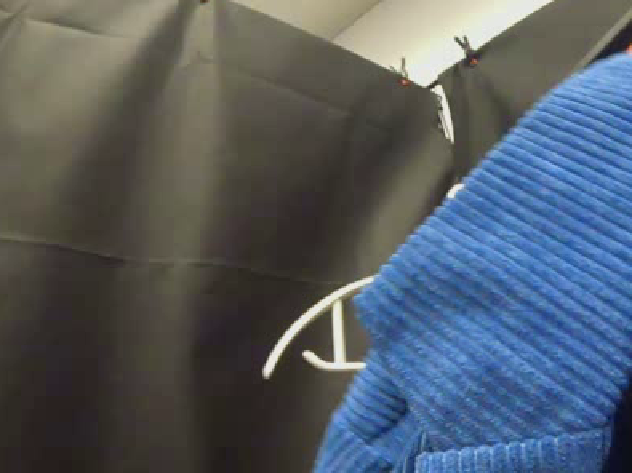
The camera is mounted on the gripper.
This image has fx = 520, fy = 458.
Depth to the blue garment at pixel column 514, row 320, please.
The blue garment at pixel column 514, row 320 sits about 100 millimetres away.
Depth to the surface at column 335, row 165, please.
The surface at column 335, row 165 sits about 984 millimetres away.
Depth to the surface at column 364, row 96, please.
The surface at column 364, row 96 sits about 1101 millimetres away.
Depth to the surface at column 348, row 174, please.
The surface at column 348, row 174 sits about 987 millimetres away.
